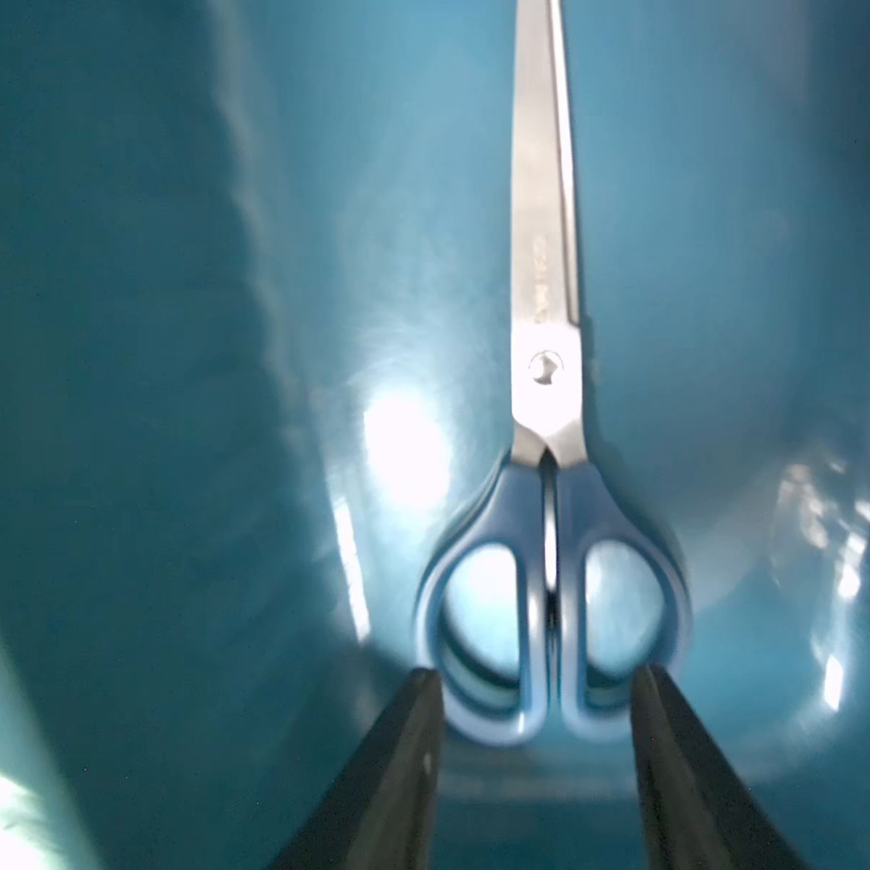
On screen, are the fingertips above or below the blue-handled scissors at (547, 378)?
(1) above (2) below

2

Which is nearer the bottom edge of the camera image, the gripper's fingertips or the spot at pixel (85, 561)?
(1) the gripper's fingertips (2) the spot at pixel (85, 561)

1

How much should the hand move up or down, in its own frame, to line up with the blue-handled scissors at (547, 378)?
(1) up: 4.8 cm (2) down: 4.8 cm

1

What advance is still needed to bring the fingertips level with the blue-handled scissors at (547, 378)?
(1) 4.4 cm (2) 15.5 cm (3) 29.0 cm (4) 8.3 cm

1

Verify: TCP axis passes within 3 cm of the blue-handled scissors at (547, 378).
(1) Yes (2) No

2

